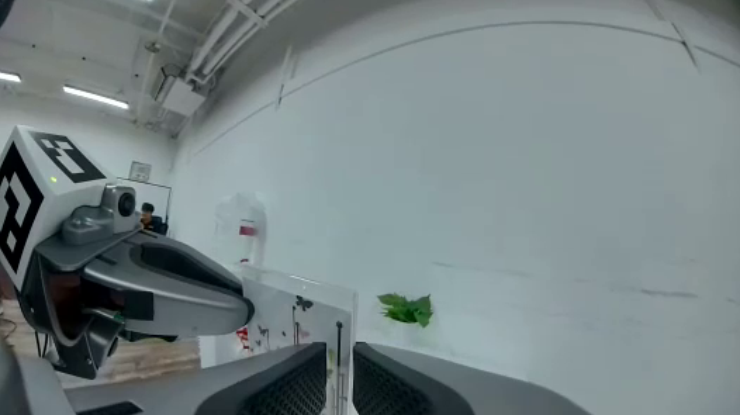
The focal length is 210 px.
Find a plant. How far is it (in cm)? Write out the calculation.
Location: (404, 310)
Endpoints: (383, 308), (432, 312)
Apparent size = √((432 − 383)² + (312 − 308)²) = 49 px
Real size ≈ 17.0 cm
Distance from the camera = focal length × real size ÷ apparent size = 210 × 17.0 ÷ 49 = 72.9 cm
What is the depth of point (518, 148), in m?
0.57
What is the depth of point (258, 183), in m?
1.44
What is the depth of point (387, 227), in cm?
83.4
